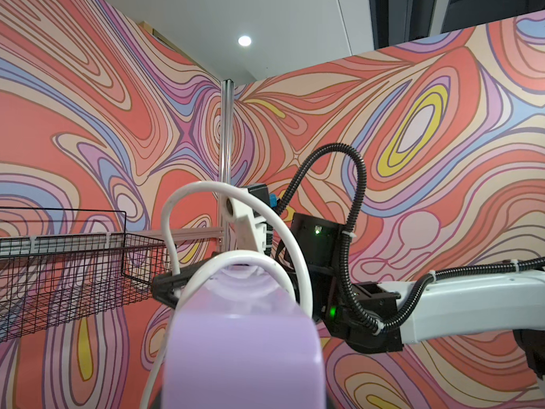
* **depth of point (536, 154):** 25.7 in
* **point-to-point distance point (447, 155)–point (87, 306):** 34.8 in
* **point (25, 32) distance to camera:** 16.4 in
